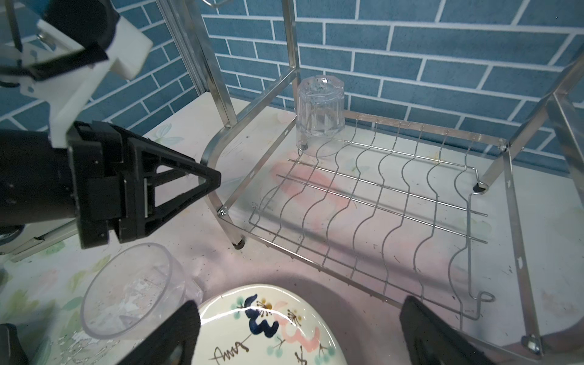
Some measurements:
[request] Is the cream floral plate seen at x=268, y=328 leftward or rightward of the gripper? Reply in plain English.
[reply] Left.
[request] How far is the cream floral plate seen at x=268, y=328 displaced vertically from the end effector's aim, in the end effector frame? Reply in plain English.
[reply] You need 134 mm down.
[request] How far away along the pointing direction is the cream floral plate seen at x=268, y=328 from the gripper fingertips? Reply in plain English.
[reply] 73 mm more.
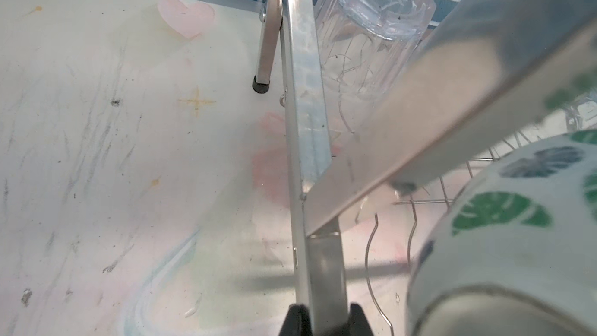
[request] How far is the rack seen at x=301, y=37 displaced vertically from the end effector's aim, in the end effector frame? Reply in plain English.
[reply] You need 74 mm up.
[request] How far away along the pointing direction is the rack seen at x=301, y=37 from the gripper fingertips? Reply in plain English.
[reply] 51 mm more.
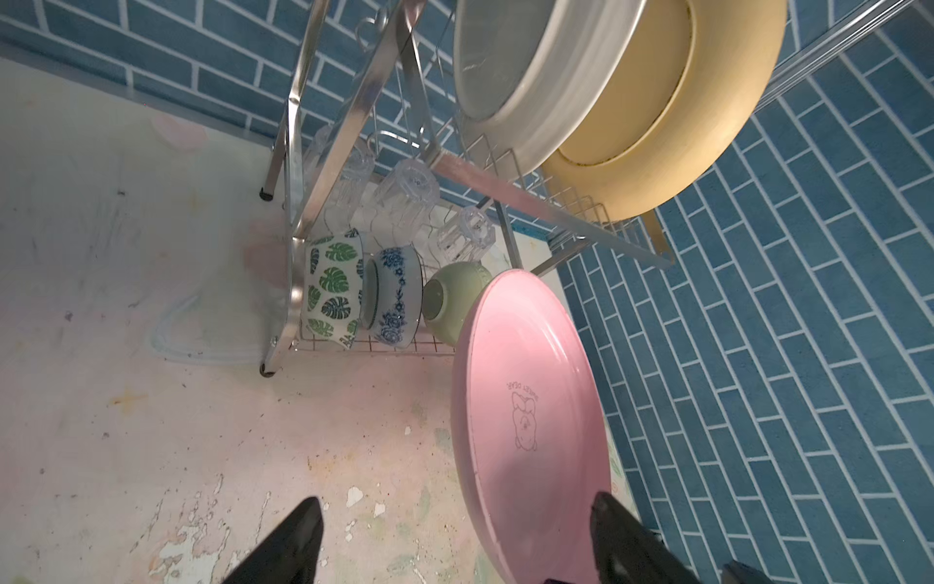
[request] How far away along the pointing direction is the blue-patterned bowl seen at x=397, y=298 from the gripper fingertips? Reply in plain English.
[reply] 262 mm more.
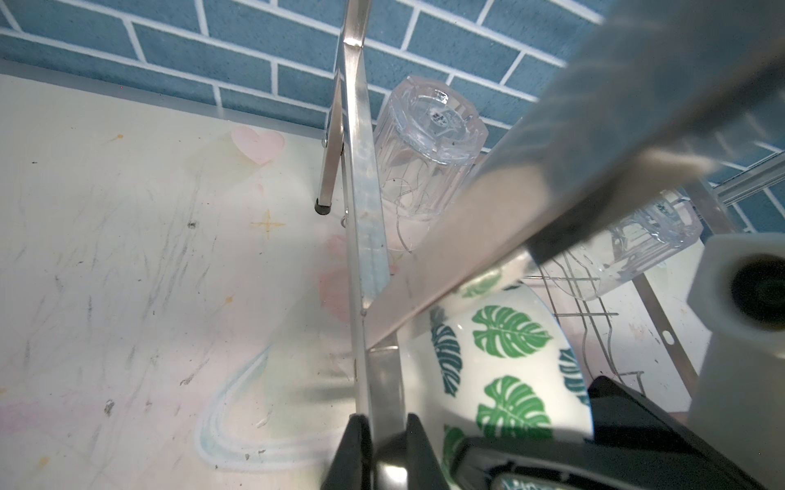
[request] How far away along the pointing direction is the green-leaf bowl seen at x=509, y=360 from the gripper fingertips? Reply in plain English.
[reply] 7 mm more.
